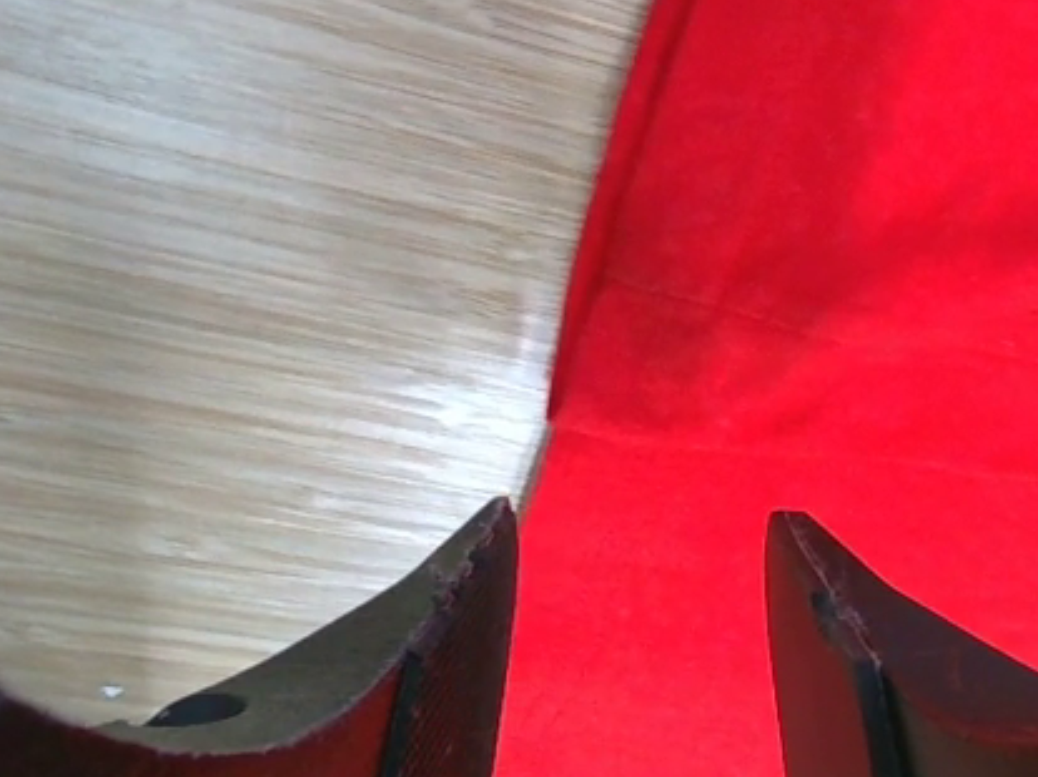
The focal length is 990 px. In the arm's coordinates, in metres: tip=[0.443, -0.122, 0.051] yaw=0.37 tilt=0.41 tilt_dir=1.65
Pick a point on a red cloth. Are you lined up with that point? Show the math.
Red cloth: pixel (1026, 241)
Spot straight below the gripper: (623, 419)
Error right in the picture ≈ 0.072 m
Error up in the picture ≈ 0.032 m
Picture right, in the arm's axes = (cos(yaw), sin(yaw)) = (cos(0.37), sin(0.37)) = (0.932, 0.362)
Picture up, in the arm's axes = (-sin(yaw), cos(yaw)) = (-0.362, 0.932)
Move = error right * picture right + error up * picture up = 0.072 * (0.932, 0.362) + 0.032 * (-0.362, 0.932) = (0.056, 0.056) m
Goal = tip + move = (0.443, -0.122) + (0.056, 0.056) = (0.499, -0.066) m
Distance to move = sqrt(0.056^2 + 0.056^2) = 0.079 m
Lined up (within 0.02 m)? 0.079 >= 0.02, so no
